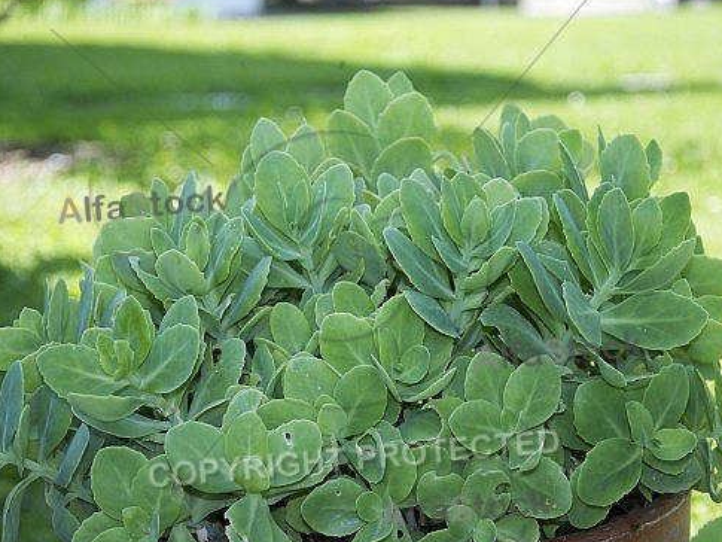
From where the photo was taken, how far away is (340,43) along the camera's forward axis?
15.1m

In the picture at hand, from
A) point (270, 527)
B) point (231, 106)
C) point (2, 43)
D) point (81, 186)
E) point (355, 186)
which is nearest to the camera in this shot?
point (270, 527)

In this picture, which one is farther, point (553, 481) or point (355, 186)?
point (355, 186)

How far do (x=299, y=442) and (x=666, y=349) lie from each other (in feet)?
1.11

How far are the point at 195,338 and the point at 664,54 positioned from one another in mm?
12924

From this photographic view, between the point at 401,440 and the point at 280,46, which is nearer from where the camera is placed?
the point at 401,440

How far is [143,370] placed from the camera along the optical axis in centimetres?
107

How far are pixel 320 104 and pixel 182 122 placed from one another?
1062 millimetres

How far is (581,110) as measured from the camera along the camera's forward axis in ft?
28.5

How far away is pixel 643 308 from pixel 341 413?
0.28 meters

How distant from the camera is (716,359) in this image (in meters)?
1.28

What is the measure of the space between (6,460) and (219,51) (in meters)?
13.6

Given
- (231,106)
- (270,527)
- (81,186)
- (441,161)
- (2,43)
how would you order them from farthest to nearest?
(2,43), (231,106), (81,186), (441,161), (270,527)

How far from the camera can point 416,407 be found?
1.18 metres

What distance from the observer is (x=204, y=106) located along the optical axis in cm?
933

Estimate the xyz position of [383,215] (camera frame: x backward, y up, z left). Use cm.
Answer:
(-125, 5, -2)

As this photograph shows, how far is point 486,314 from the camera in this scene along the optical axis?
1.14 metres

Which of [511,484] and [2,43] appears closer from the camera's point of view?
[511,484]

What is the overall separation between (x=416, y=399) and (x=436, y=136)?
1.36ft

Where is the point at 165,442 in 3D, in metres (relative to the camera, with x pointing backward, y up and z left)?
(-1.03, -0.14, 0.16)

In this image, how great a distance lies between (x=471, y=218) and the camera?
111cm

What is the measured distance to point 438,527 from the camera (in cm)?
118

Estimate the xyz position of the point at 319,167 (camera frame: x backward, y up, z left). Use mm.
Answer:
(-1320, 107, 43)
